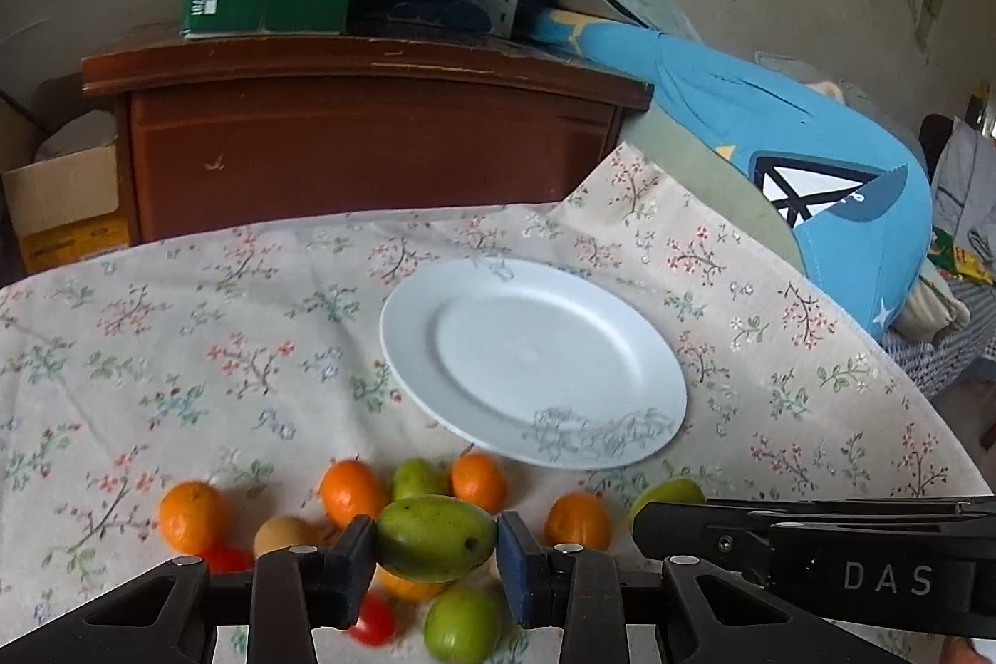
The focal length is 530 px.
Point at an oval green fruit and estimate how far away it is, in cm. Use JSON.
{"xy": [437, 537], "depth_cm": 13.9}
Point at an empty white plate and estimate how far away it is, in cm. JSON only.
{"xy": [531, 362], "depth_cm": 33.6}
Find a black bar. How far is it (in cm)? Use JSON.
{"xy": [816, 564], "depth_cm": 8.7}
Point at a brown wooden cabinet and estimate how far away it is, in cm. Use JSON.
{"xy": [361, 142], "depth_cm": 38.1}
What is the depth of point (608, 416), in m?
0.31
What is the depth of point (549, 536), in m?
0.23
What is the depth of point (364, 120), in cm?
36.7
